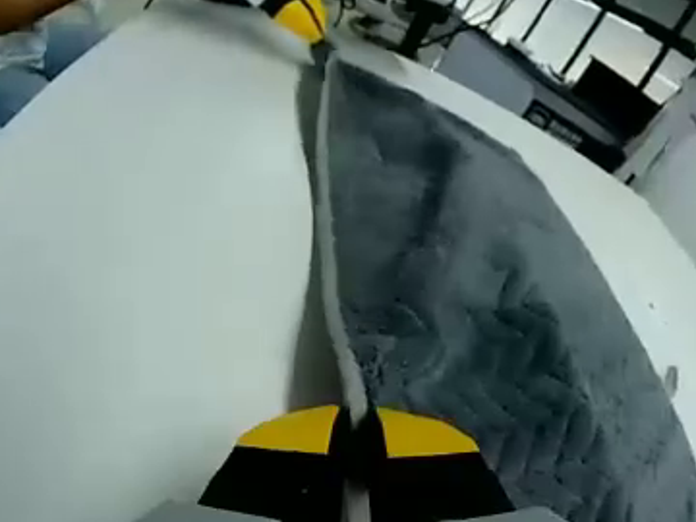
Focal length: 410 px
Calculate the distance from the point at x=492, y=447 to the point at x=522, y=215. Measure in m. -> 0.227 m.
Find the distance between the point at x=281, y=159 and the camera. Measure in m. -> 0.246 m.
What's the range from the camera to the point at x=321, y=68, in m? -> 0.379 m.
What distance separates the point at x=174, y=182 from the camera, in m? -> 0.190 m.
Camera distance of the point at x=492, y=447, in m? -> 0.147 m.
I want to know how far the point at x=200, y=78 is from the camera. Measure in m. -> 0.273 m.
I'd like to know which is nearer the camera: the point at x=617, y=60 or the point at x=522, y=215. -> The point at x=522, y=215.
